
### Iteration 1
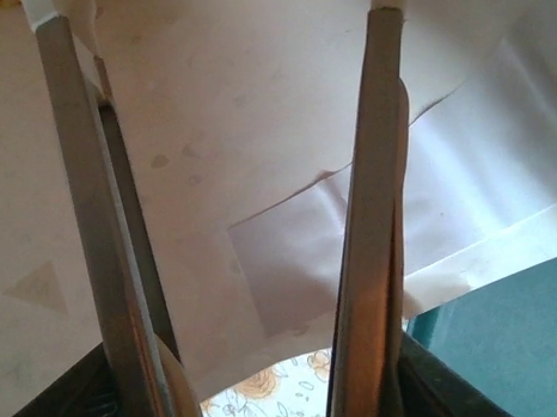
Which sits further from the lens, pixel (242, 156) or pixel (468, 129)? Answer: pixel (242, 156)

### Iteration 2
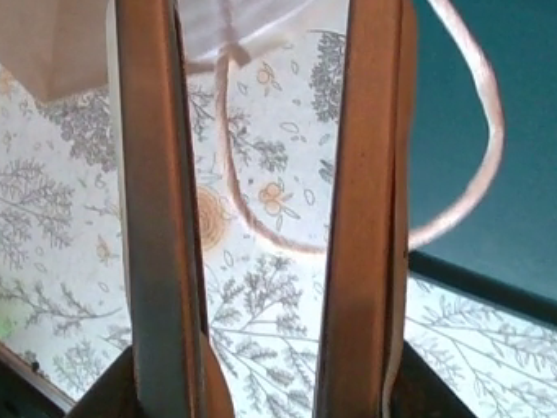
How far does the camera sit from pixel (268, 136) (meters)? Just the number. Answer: 0.347

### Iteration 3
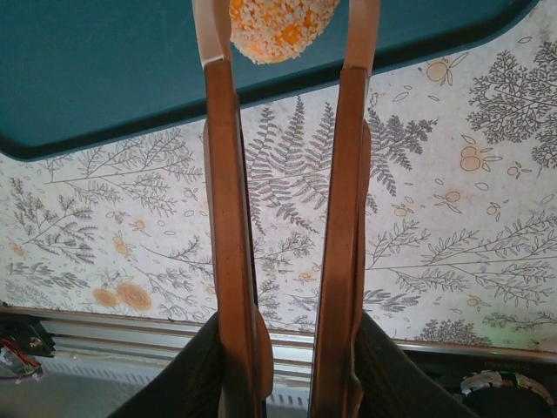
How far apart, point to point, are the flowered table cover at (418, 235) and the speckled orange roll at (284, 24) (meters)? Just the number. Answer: 0.164
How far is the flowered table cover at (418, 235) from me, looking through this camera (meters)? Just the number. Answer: 0.238
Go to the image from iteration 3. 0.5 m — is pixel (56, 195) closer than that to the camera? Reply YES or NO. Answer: YES
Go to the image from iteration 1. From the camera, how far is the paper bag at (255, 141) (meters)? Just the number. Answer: 0.216
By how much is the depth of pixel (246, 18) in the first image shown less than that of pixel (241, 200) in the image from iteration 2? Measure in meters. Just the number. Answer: 0.153
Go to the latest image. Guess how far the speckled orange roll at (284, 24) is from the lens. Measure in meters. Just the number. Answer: 0.149
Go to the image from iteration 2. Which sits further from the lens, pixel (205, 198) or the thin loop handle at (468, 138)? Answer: pixel (205, 198)
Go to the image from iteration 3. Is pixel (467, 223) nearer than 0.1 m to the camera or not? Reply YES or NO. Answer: NO
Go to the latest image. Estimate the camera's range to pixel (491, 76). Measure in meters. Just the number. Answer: 0.177
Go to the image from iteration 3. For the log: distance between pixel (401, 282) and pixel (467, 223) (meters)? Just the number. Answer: 0.068
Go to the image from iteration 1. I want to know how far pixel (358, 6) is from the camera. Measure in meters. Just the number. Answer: 0.180
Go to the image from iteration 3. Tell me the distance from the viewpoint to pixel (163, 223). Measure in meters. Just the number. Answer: 0.289
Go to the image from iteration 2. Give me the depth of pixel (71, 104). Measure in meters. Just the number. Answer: 0.404
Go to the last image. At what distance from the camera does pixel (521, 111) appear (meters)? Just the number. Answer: 0.183
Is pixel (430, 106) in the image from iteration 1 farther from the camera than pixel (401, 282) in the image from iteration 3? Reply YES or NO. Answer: NO
